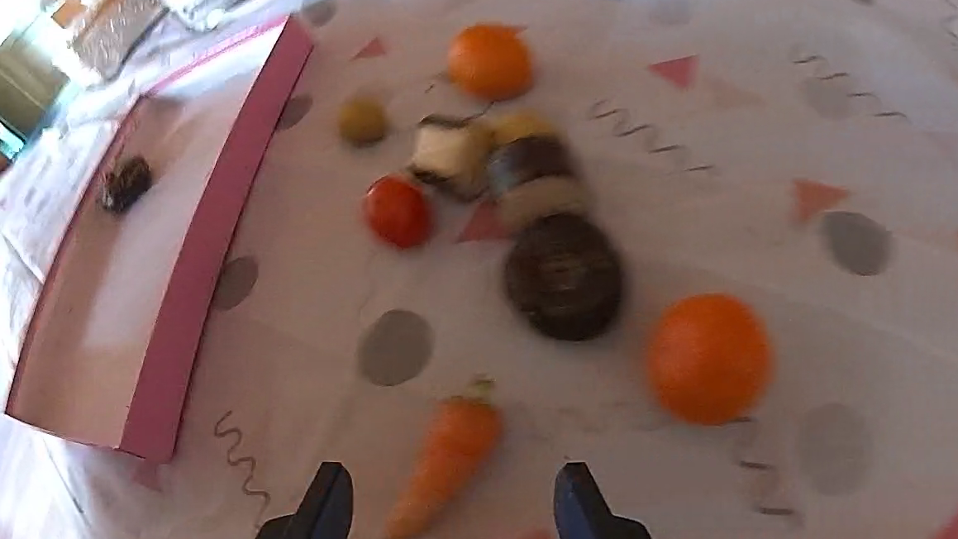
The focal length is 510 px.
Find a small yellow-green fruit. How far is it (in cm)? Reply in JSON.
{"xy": [364, 121], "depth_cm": 23.4}
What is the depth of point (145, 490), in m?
0.21
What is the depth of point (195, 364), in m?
0.23
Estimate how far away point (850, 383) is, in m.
0.13
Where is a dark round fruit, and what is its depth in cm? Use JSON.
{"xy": [564, 279], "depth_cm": 16.1}
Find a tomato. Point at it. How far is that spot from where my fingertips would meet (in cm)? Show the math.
Where the fingertips would meet: pixel (456, 479), depth ≈ 12.9 cm
Tomato: pixel (397, 211), depth ≈ 19.5 cm
Forward = object depth − fingertip depth = 19.5 − 12.9 = 6.6 cm
Right of the fingertips ≈ -2.2 cm
Down from the fingertips ≈ -8.7 cm
Straight-line distance = √(forward² + right² + down²) = √(6.6² + (-2.2)² + (-8.7)²) = 11.1 cm
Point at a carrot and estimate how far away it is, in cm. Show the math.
Pixel: (443, 460)
Edge pixels: (419, 453), (472, 481)
Size in the image = √((472 − 419)² + (481 − 453)²) = 60 px
True size ≈ 1.9 cm
Distance = focal length × true size / size in the image = 510 × 1.9 / 60 = 16.1 cm
